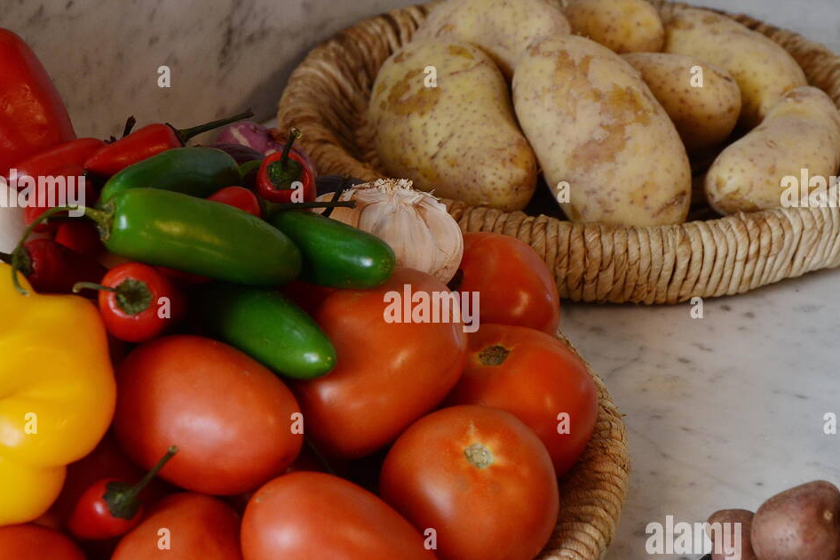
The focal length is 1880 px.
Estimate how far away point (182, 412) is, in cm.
71.5
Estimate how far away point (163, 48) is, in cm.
102.9
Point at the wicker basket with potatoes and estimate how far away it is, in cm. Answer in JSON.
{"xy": [612, 136], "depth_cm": 96.1}
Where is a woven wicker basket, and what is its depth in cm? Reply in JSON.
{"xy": [630, 247], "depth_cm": 94.2}
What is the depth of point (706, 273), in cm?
95.6
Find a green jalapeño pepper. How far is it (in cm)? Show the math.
Location: (195, 236)
Edge pixels: (86, 209), (301, 264)
Size in pixels = √((301 − 86)² + (264 − 209)²) = 222 px
True size ≈ 8.5 cm
Distance = focal length × true size ÷ size in pixels = 1880 × 8.5 ÷ 222 = 72.0 cm
